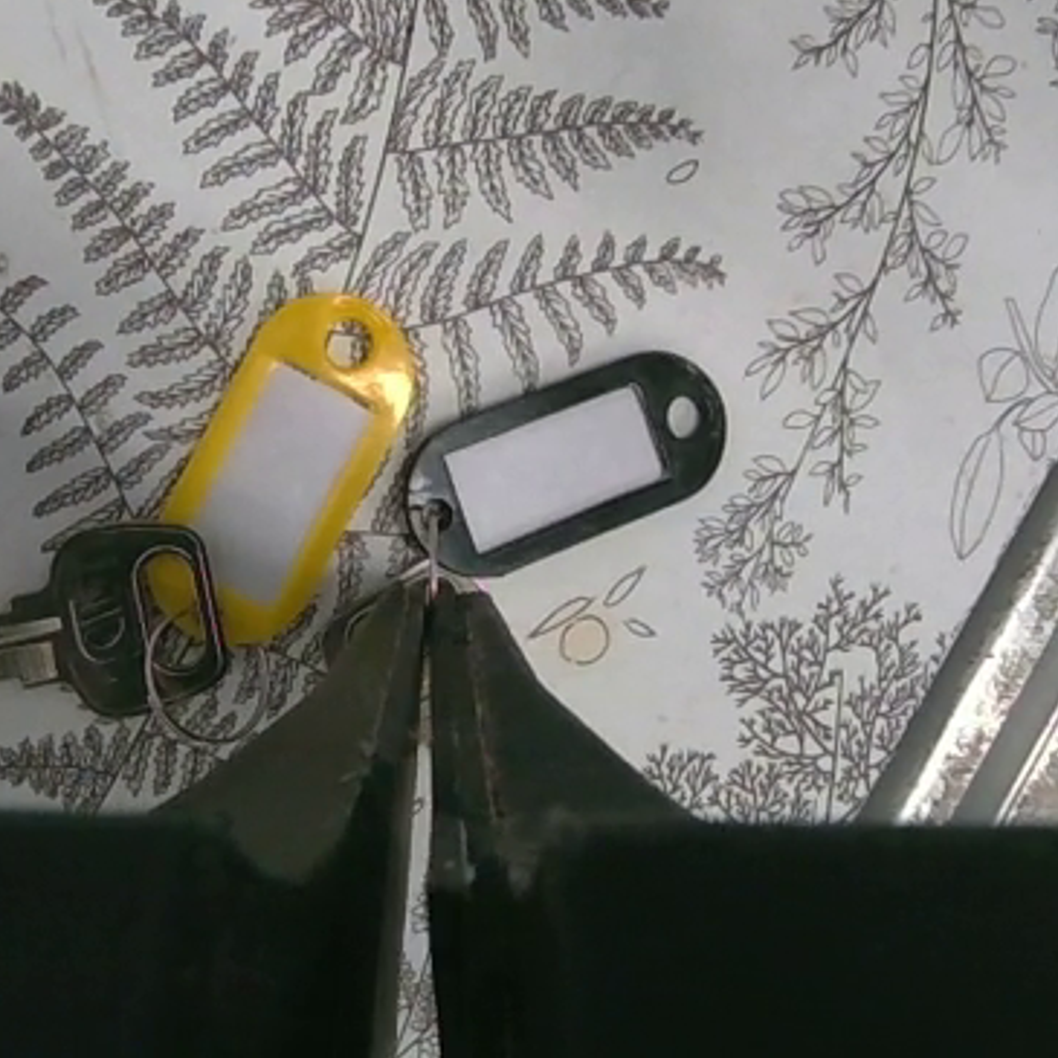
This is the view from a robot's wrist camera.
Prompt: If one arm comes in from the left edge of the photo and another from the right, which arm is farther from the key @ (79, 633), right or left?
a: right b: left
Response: a

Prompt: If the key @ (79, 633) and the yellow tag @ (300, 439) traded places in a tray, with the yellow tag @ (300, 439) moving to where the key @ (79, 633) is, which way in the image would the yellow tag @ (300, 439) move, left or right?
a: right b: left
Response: b

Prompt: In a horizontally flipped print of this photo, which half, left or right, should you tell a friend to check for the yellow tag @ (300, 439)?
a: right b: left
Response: a

